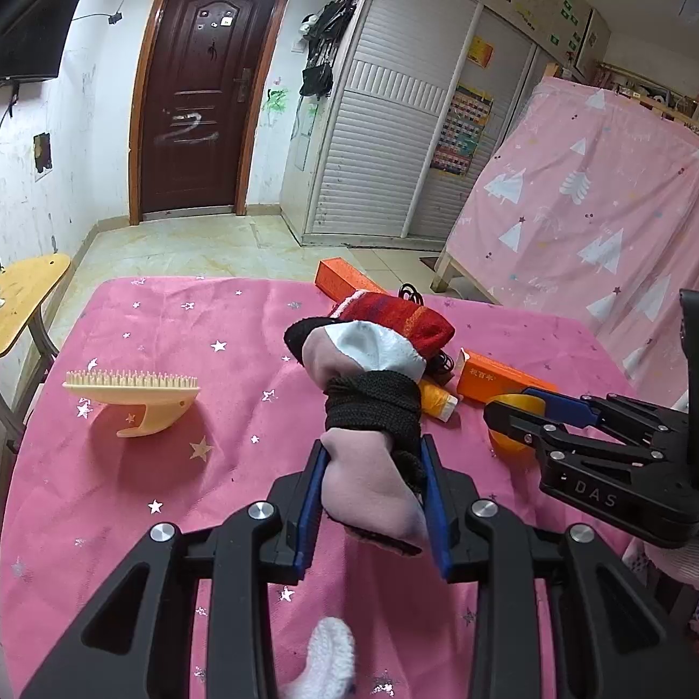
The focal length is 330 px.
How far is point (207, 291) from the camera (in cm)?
23.6
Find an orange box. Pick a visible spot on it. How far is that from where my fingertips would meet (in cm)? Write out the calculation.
Where the fingertips would meet: pixel (371, 453), depth ≈ 13.1 cm
Orange box: pixel (338, 277), depth ≈ 26.0 cm
Ahead = object depth - fingertip depth = 26.0 - 13.1 = 12.9 cm
Right of the fingertips ≈ -2.7 cm
Down from the fingertips ≈ -10.7 cm
Total distance = √(ahead² + right² + down²) = √(12.9² + (-2.7)² + (-10.7)²) = 17.0 cm
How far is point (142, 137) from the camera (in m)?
1.379
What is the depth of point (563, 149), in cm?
112.4
